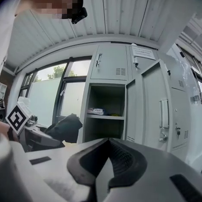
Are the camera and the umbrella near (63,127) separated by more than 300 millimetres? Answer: No.
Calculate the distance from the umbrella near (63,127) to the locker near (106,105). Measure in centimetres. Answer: Looks like 61.9 centimetres.
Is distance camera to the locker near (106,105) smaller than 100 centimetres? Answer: Yes.
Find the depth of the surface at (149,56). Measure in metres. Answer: I'd estimate 0.425 metres.
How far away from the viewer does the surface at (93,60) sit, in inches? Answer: Estimated at 19.2 inches.
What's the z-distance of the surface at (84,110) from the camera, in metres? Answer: Around 0.395 metres.
